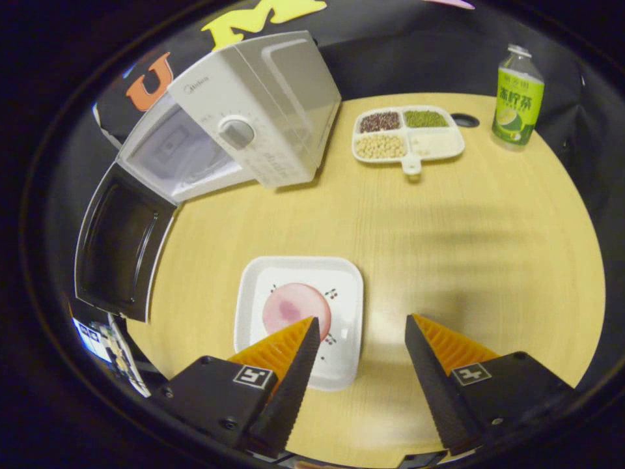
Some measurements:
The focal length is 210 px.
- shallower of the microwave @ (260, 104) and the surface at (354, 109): the microwave @ (260, 104)
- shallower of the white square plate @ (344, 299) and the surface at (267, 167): the white square plate @ (344, 299)
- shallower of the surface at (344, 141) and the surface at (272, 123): the surface at (272, 123)
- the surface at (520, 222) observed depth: 13.6 centimetres
